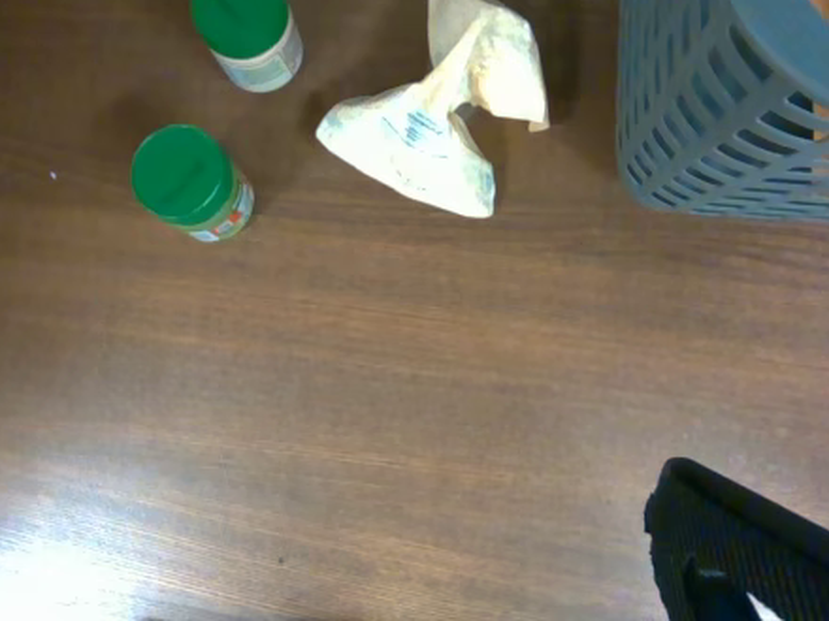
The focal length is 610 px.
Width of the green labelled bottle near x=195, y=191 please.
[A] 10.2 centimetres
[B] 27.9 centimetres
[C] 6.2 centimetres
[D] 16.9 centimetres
C

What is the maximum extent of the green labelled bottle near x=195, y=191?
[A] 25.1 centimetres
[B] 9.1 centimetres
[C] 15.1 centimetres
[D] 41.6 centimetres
B

